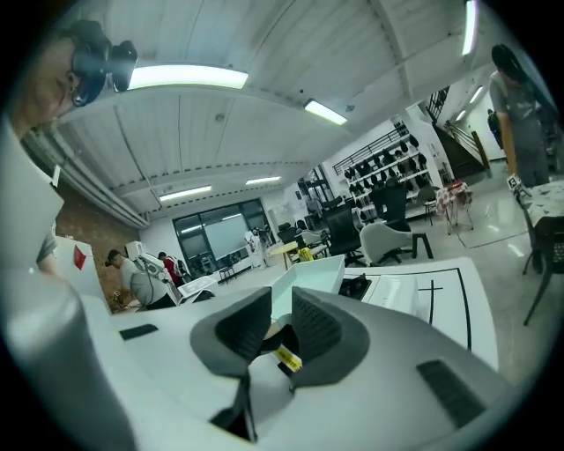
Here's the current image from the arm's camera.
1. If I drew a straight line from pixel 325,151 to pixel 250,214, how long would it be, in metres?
3.17
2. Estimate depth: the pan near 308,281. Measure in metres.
0.34
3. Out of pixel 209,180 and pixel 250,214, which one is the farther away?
pixel 250,214
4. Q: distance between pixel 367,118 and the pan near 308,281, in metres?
4.13
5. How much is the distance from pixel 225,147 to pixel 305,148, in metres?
2.15
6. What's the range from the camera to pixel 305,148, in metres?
3.35
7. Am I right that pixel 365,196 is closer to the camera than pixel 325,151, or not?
Yep
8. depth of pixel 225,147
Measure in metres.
2.22
